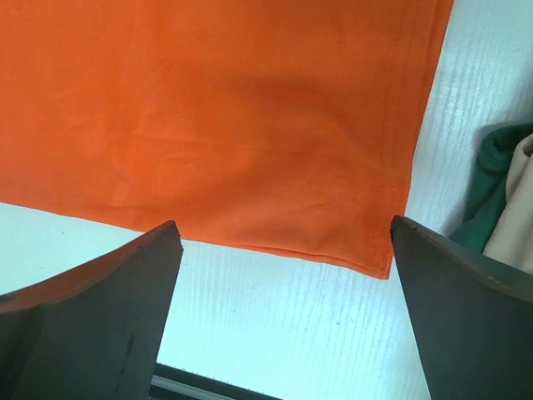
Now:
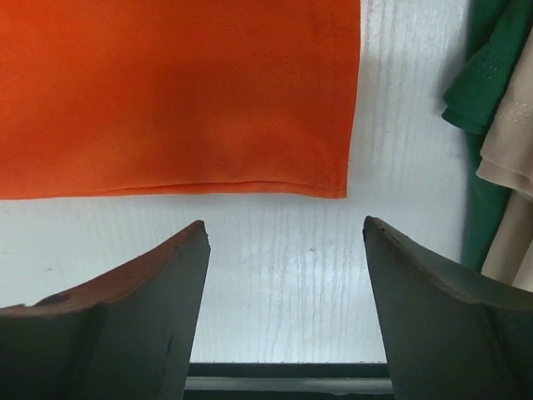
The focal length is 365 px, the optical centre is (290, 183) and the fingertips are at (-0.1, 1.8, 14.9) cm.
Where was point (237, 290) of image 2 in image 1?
[278, 339]
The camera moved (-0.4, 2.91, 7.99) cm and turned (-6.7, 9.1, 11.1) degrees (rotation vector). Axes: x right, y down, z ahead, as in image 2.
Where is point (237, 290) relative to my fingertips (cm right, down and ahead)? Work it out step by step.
In image 1: (278, 339)
Lens distortion: small
Without the rotation = (278, 339) rotated by (6.7, -9.1, -11.1) degrees = (247, 297)
Parallax in x = 247 − 237 = 10 px
Pixels from centre = 247 − 290 = -43 px
Depth = (focal length × move right − pixels from centre × move ahead) ÷ parallax = (365 × (-0.4) − (-43) × 7.99) ÷ 10 = (-146 − (-343.57)) ÷ 10 = 197.57 ÷ 10 = 19.8 cm
Right of the camera = (x − centre x) × depth ÷ focal length = (237 − 290) × 19.8 ÷ 365 = -2.9 cm
Down from the camera = (y − centre y) × depth ÷ focal length = (290 − 183) × 19.8 ÷ 365 = 5.8 cm
From the fingertips = (right, down, depth) − fingertips = (-2.9, 5.8, 19.8) − (-0.1, 1.8, 14.9) = (-2.8, 4.0, 4.9) cm
Would closing now pinch that exact spot? no
